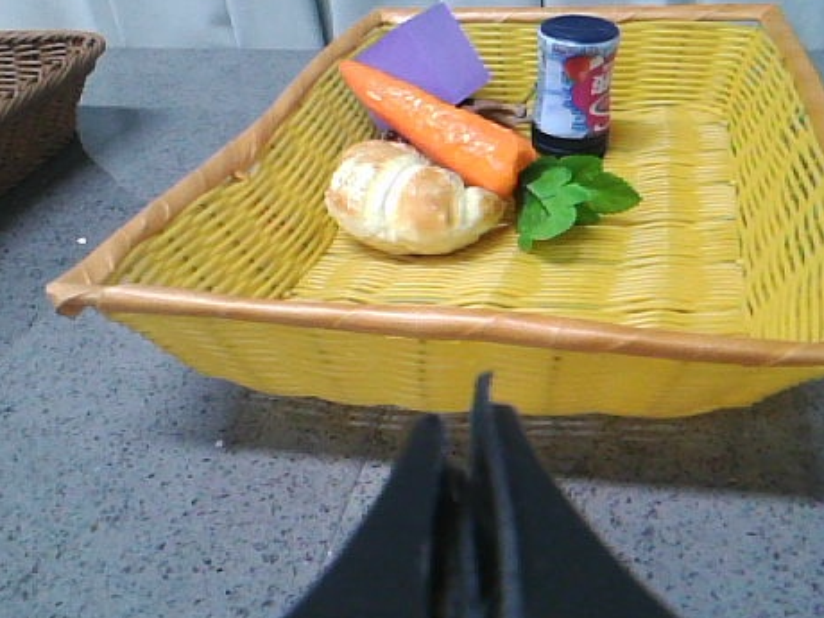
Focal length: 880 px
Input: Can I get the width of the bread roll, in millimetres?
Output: roughly 49mm
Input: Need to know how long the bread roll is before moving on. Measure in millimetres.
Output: roughly 77mm
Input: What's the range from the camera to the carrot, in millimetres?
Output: roughly 468mm
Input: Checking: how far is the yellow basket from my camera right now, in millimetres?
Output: roughly 407mm
